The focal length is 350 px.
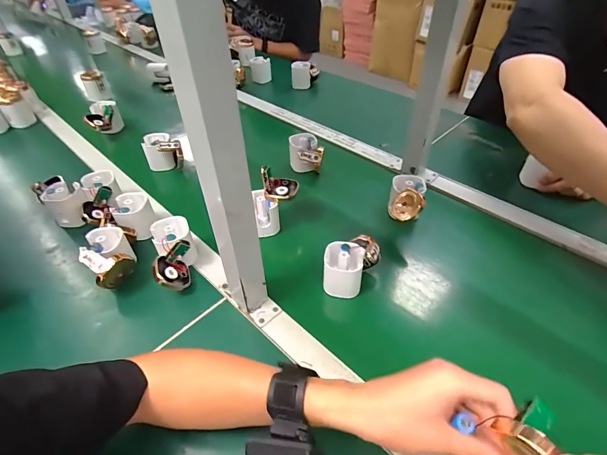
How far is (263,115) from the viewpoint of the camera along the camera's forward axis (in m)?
0.999

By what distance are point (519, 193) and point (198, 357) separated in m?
0.718

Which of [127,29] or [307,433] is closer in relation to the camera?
[307,433]

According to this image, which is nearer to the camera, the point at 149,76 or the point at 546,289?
the point at 546,289

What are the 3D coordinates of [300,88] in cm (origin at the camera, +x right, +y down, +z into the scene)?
(-1.1, -45.0, 111.9)

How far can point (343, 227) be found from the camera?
0.639m

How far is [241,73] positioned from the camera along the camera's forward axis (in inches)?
43.90

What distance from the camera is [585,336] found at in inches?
19.06

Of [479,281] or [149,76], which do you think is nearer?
[479,281]

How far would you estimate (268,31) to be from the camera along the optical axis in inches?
60.11

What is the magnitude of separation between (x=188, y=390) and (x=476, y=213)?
1.713ft

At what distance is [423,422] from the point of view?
0.264m

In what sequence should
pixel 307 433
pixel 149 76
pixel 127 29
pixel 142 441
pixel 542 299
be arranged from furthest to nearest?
1. pixel 127 29
2. pixel 149 76
3. pixel 542 299
4. pixel 142 441
5. pixel 307 433

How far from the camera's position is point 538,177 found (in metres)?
0.666

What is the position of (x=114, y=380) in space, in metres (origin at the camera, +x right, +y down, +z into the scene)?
(-0.174, 0.141, 0.318)

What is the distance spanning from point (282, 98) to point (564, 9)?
29.81 inches

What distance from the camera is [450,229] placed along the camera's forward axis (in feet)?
1.939

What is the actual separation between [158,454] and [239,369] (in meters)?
0.123

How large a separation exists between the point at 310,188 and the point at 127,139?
0.534 m

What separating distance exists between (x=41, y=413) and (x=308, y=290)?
1.278ft

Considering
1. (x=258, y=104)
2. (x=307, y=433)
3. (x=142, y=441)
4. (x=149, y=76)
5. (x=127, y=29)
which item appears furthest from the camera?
(x=127, y=29)

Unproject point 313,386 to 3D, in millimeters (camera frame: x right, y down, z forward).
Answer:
(8, 139, 301)

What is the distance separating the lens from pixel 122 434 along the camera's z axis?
344 mm
